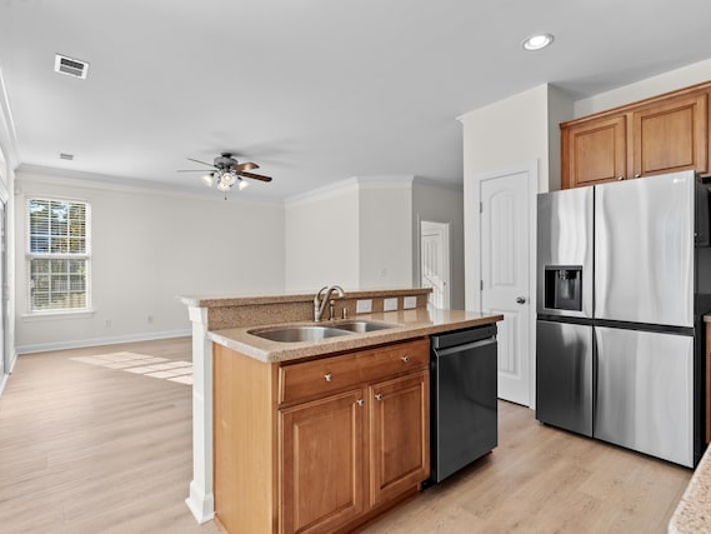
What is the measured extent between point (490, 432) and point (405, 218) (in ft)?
14.6

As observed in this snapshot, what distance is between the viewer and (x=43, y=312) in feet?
19.0

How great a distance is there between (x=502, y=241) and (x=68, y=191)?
6148mm

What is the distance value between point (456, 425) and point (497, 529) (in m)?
0.50

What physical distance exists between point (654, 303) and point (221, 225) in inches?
267

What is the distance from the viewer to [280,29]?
2.50 meters

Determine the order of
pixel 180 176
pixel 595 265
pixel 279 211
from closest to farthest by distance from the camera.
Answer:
pixel 595 265
pixel 180 176
pixel 279 211

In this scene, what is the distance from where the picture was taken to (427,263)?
731 cm

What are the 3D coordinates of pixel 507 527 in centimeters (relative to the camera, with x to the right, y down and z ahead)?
(71, 121, 186)

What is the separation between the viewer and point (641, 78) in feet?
10.4

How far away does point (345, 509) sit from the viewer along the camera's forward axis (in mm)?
1719

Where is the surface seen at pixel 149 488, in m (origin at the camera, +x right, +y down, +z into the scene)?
(-1.14, 1.22, 2.21)

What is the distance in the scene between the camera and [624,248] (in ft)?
8.54

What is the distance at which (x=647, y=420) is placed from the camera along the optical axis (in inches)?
98.2

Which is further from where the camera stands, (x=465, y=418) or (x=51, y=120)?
(x=51, y=120)

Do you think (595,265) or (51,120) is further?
(51,120)

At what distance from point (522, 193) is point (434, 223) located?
135 inches

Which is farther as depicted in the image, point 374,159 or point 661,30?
point 374,159

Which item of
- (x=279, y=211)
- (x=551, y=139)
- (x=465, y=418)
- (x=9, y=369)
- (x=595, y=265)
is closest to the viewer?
(x=465, y=418)

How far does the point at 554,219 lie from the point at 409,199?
365 cm

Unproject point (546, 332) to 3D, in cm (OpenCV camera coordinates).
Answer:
(141, 48, 296)

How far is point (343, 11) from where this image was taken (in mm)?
2331

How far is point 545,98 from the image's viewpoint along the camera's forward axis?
326 cm
